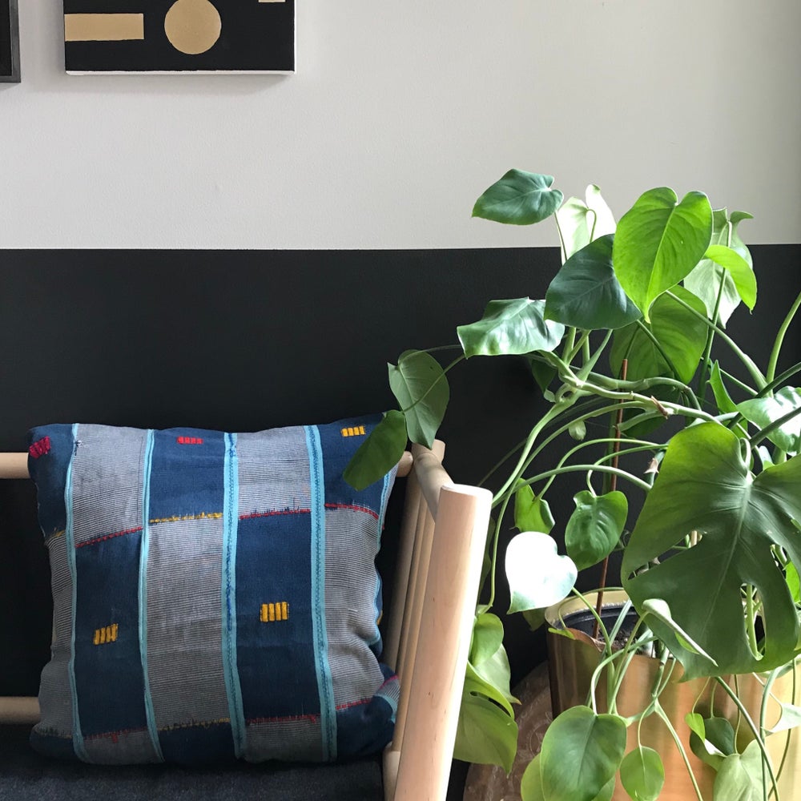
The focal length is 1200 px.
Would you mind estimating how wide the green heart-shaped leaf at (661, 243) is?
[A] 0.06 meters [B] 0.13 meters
[B] 0.13 meters
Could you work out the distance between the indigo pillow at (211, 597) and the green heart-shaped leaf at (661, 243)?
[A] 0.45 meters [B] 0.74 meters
[B] 0.74 meters
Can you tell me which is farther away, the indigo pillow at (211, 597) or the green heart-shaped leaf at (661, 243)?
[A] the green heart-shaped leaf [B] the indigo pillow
[B] the indigo pillow
